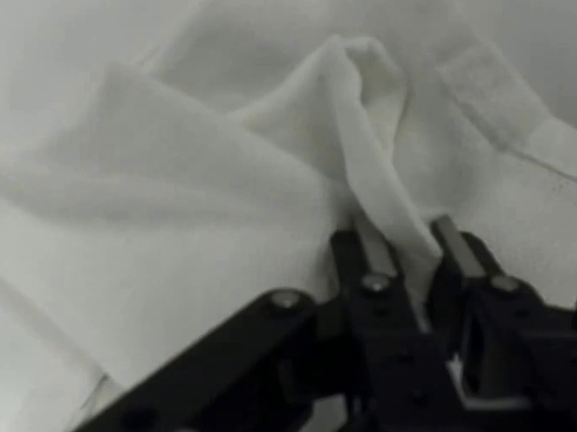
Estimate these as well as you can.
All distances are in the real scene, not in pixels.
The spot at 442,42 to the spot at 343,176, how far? roughly 4.4 centimetres
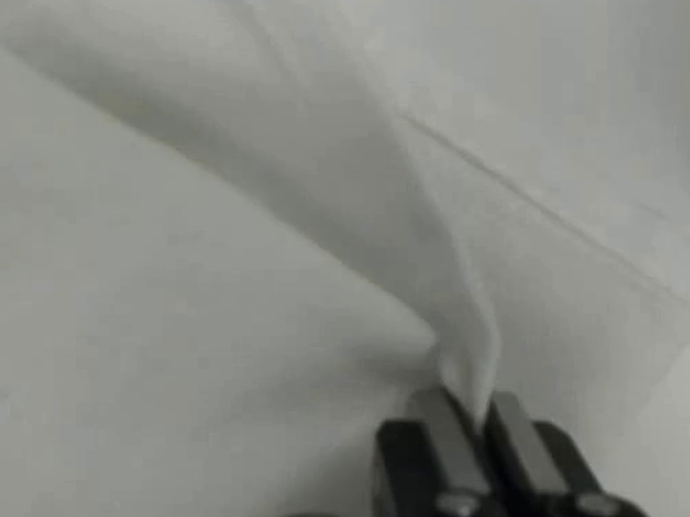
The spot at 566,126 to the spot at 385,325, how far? roughly 6.5 centimetres
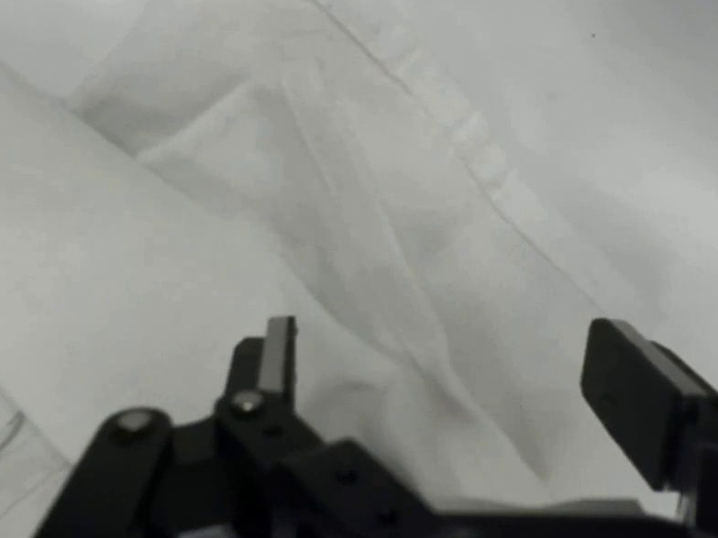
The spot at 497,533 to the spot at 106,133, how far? roughly 15.0 centimetres
